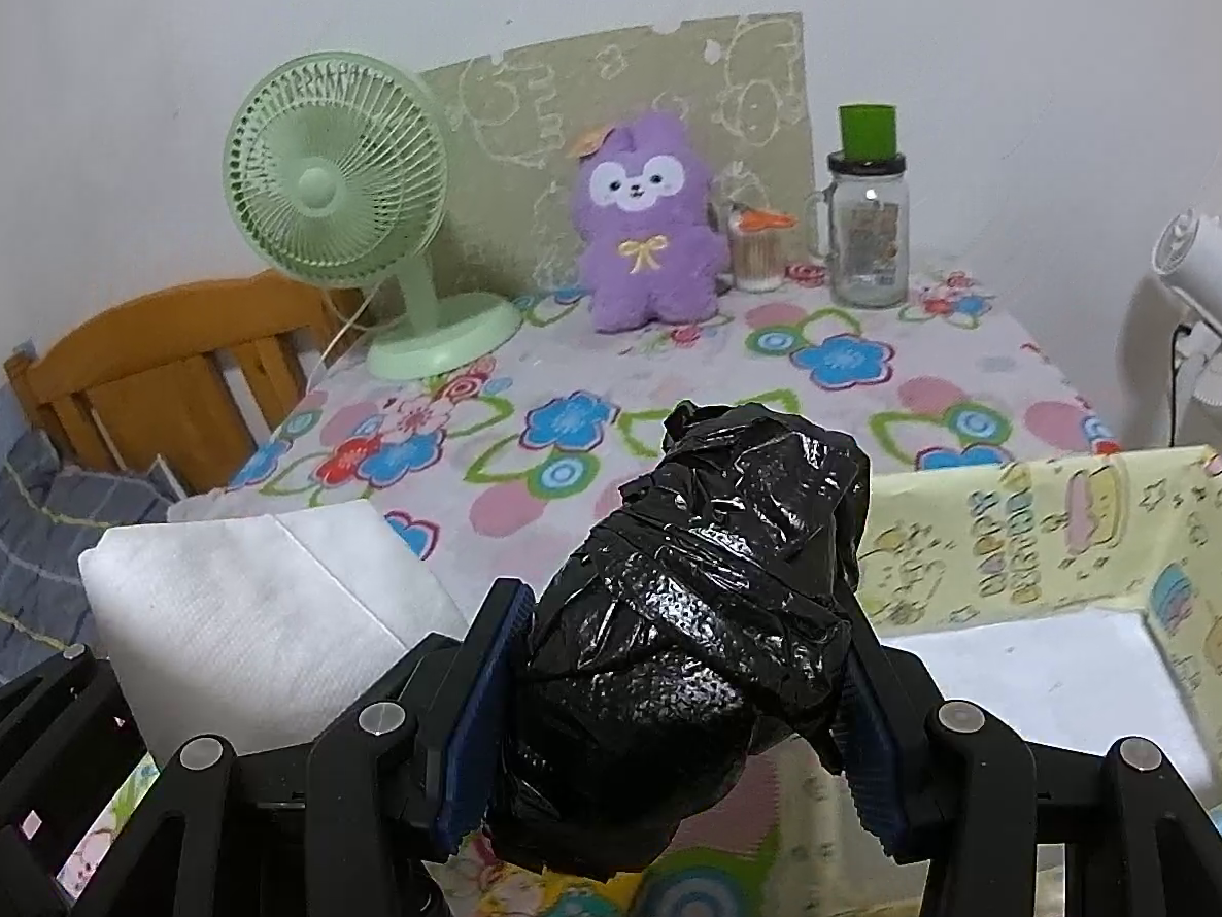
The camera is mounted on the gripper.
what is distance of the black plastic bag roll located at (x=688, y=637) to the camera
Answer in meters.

~0.089 meters

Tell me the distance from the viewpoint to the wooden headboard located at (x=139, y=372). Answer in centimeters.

~76.5 centimeters

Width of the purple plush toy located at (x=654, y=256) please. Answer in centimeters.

~12.8 centimeters

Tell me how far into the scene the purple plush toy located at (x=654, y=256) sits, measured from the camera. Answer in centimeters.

~56.4 centimeters

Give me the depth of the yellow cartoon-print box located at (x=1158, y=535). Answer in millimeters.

~218 millimeters

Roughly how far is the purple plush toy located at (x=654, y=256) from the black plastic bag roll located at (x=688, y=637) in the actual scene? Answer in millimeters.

~512 millimeters

